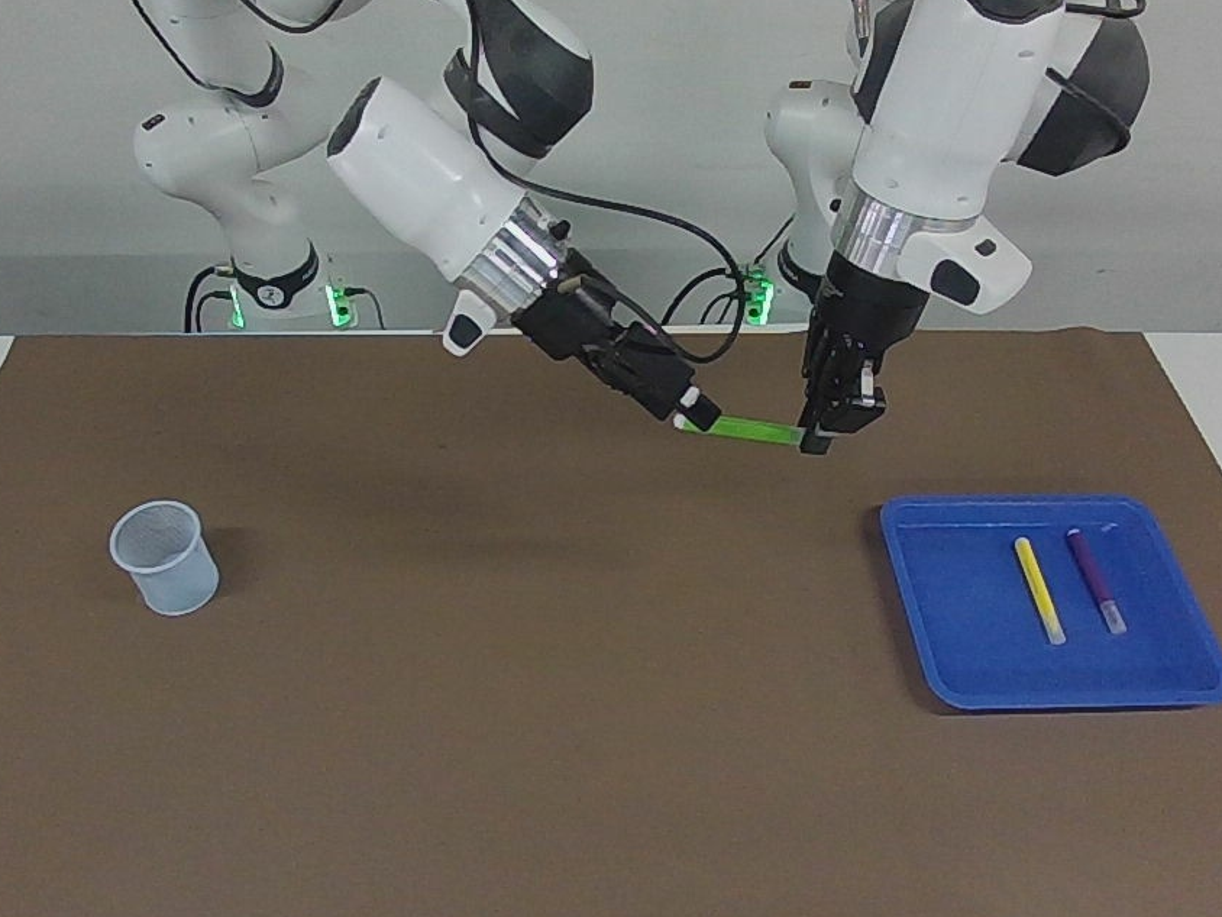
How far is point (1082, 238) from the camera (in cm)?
194.2
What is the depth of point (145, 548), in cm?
98.1
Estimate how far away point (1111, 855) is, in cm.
84.7
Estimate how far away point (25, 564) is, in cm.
101.4
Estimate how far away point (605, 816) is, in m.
0.86
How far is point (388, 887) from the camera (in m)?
0.82
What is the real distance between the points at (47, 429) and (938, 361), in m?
1.18
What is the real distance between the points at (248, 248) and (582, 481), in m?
0.58
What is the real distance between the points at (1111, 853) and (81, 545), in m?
1.13
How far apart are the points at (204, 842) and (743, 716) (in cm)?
54.3
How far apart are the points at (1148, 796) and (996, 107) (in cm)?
71.8
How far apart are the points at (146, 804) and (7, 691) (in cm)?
20.8
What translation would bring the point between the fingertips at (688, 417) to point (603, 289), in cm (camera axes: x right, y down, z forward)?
-7.4, -8.9, -6.9
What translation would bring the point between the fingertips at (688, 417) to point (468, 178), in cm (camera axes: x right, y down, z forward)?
-17.0, -15.4, -11.6
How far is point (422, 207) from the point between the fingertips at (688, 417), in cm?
26.9
